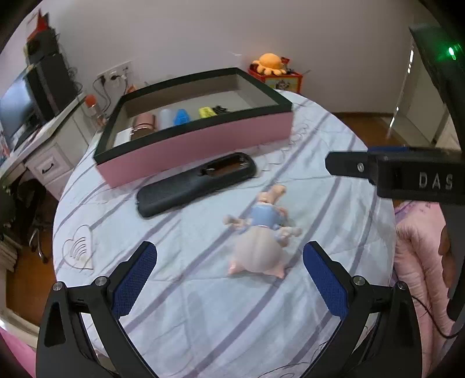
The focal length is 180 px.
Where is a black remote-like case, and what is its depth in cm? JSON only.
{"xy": [198, 183], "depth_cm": 19.8}
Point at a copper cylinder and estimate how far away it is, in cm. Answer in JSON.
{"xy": [144, 124], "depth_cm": 22.9}
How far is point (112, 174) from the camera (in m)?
0.205
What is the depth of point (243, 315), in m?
0.121
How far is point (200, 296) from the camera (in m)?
0.134
